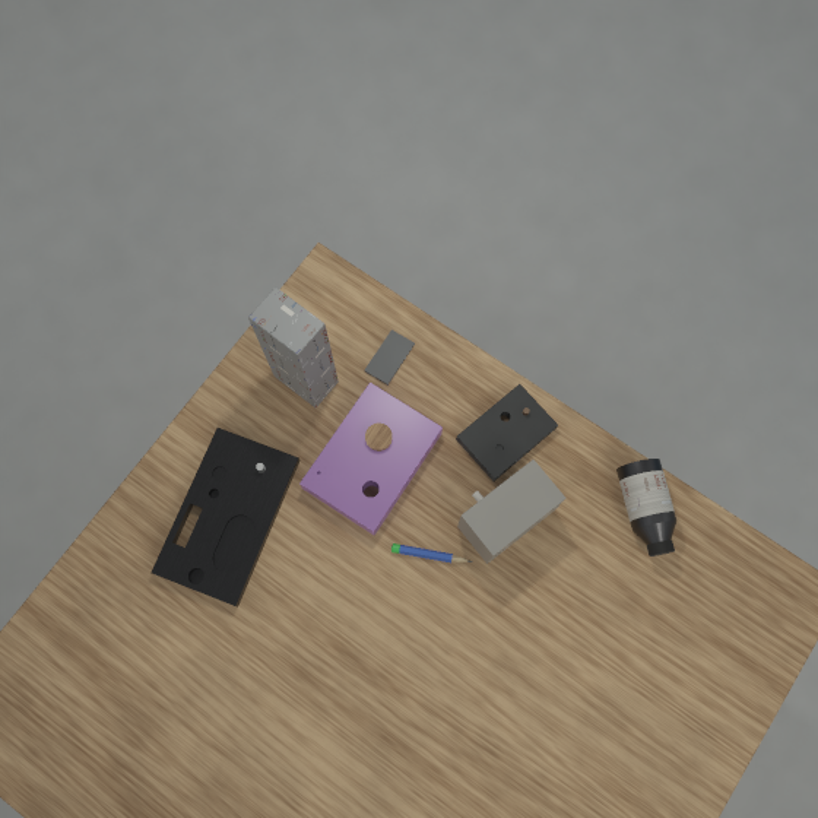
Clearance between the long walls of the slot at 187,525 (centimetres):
1.7 cm
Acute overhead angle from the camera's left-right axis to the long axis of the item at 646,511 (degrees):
79 deg
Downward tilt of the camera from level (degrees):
73 deg
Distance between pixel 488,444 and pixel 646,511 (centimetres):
20.0 cm
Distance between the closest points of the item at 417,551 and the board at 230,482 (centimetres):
14.3 cm
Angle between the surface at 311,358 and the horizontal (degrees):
90 deg
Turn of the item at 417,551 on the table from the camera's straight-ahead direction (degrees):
81 deg
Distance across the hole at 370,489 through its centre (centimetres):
2.0 cm
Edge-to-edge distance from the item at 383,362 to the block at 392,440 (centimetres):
1.6 cm
